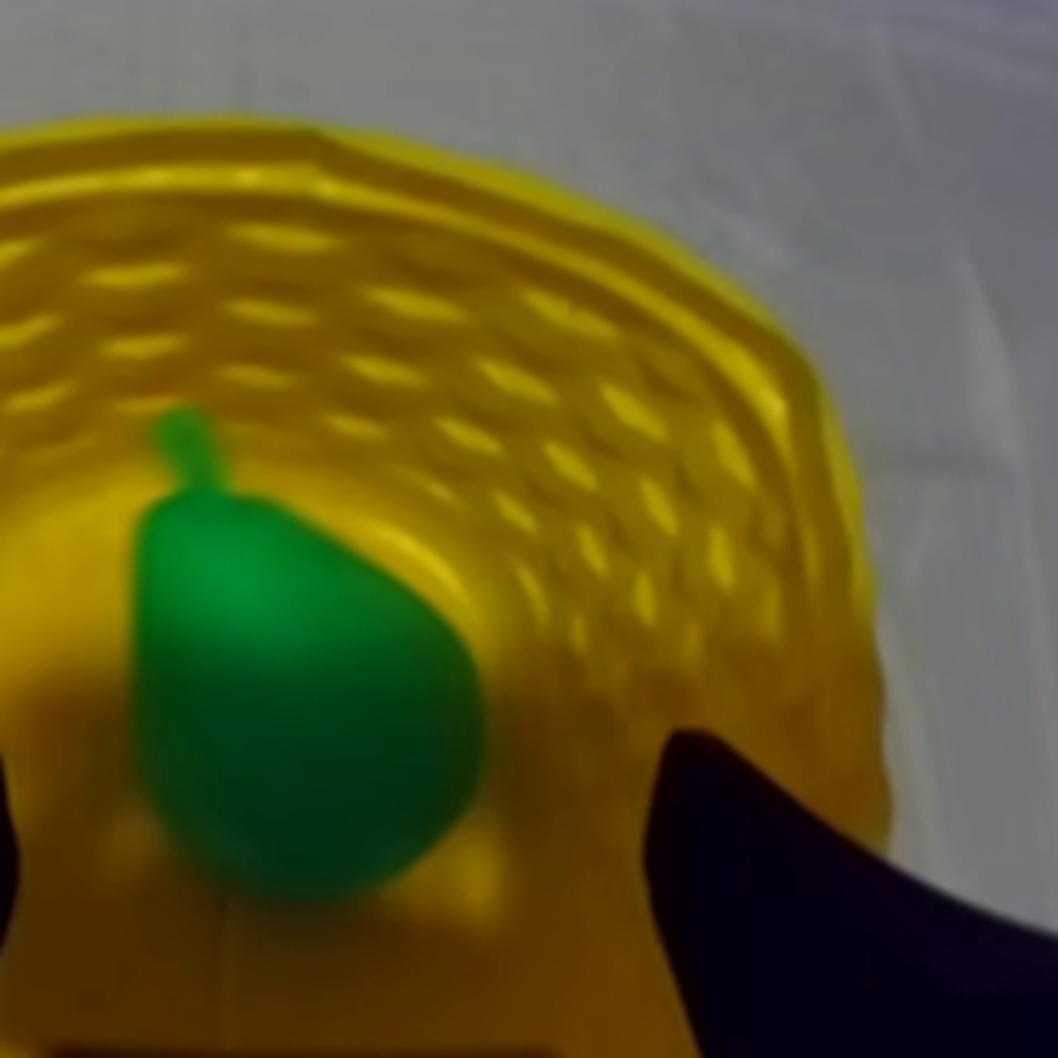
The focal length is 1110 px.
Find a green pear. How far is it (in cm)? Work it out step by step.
Position in the image: (297, 701)
Endpoints: (131, 584), (438, 838)
Apparent span = sqrt((438 - 131)^2 + (838 - 584)^2) = 398 px
Physical span ≈ 8.4 cm
Distance = focal length * physical span / apparent span = 1110 * 8.4 / 398 = 23.4 cm
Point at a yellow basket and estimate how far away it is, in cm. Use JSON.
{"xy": [240, 166], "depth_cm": 16.3}
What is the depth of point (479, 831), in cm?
22.7
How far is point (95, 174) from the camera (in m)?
0.159
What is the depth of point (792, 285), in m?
0.294
